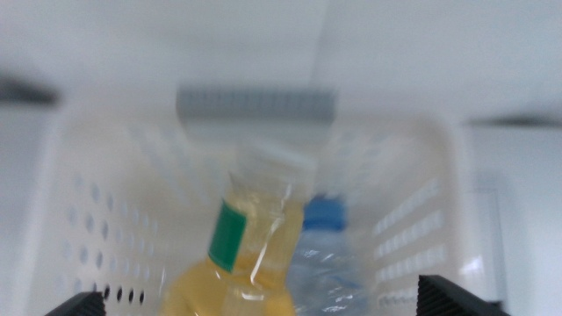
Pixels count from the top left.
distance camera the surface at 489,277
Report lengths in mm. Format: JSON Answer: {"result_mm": 274}
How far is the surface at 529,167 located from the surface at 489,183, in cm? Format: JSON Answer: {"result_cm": 3.3}
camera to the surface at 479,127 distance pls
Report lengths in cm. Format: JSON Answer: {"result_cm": 30.0}
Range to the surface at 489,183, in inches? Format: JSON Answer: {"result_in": 11.4}
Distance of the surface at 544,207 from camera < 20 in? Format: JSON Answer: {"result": true}
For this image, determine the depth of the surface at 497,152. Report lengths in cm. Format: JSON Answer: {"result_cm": 29.5}
